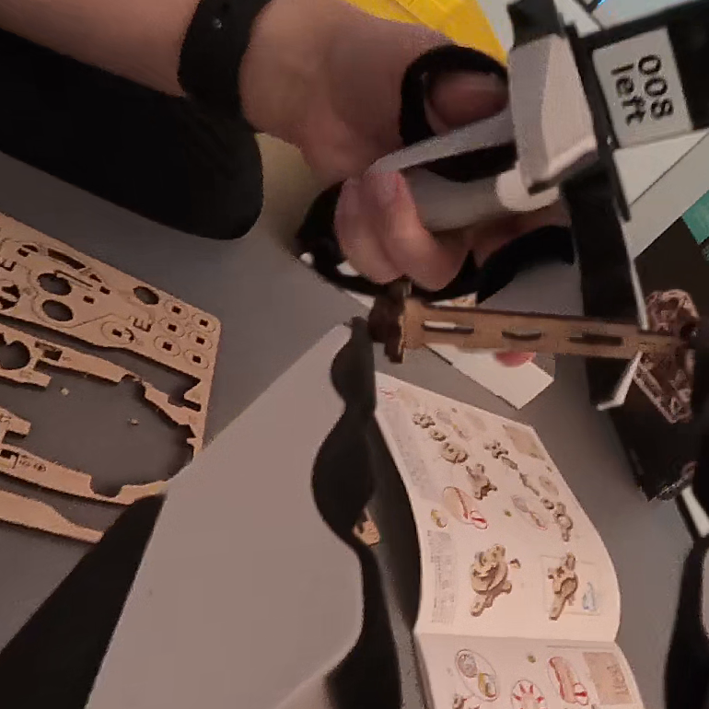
[request] How far is pixel (x=252, y=481) from where the picture was taken? I need it in inches. No need to be exact. Don't use digits.
[reply] Four inches
[request] How far is pixel (x=379, y=373) from where the picture was taken? I need it in inches. No need to be exact. Don't use digits.
[reply] Sixteen inches
[request] How far is pixel (x=190, y=568) from where the picture was taken? I need it in inches. No need to be exact. Don't use digits.
[reply] Three inches
[request] How far is pixel (x=143, y=213) from where the picture was taken? I need it in inches. No need to be exact. Don't use digits.
[reply] Fifteen inches
[request] How far is pixel (x=308, y=567) from where the picture was taken? I need it in inches. No need to be exact. Don't use digits.
[reply] Three inches
[request] How far is pixel (x=211, y=464) from where the picture was taken? I need it in inches. No need to be exact. Don't use digits.
[reply] Four inches
[request] Is distance camera to pixel (x=251, y=502) smaller than 8 inches? Write 1 for yes and 0 for no.
[reply] 1
